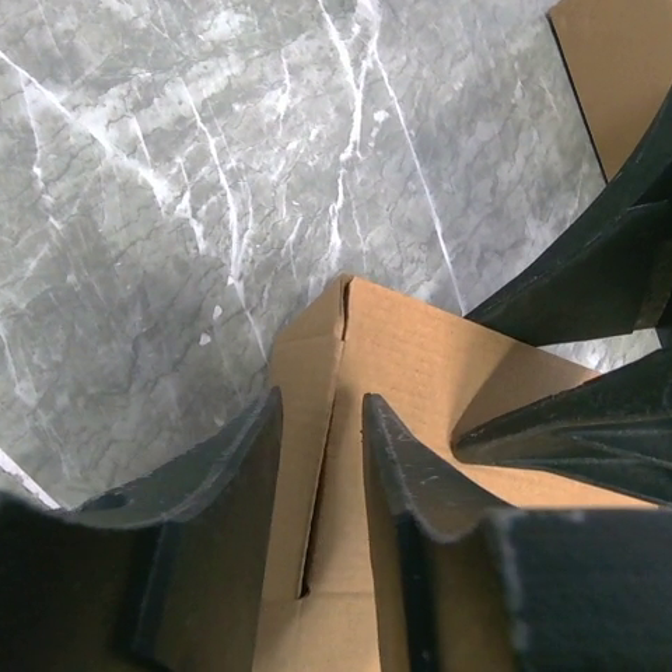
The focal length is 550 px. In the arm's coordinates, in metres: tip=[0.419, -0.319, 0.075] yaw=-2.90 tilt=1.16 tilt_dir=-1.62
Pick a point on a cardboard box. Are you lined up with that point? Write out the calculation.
Cardboard box: pixel (626, 48)
Going straight down, the gripper lands at: (241, 413)
Gap right in the image ≈ 0.201 m
Gap up in the image ≈ 0.208 m
Image right, in the arm's axes = (cos(yaw), sin(yaw)) = (cos(-2.90), sin(-2.90)) = (-0.971, -0.239)
Image up, in the arm's axes = (-sin(yaw), cos(yaw)) = (0.239, -0.971)
Move = gap right × image right + gap up × image up = 0.201 × (-0.971, -0.239) + 0.208 × (0.239, -0.971) = (-0.145, -0.250) m
Goal = tip + move = (0.419, -0.319) + (-0.145, -0.250) = (0.274, -0.569) m
Distance to move = √((-0.145)² + (-0.250)²) = 0.289 m
Lined up (within 0.02 m)? 0.289 ≥ 0.02, so no
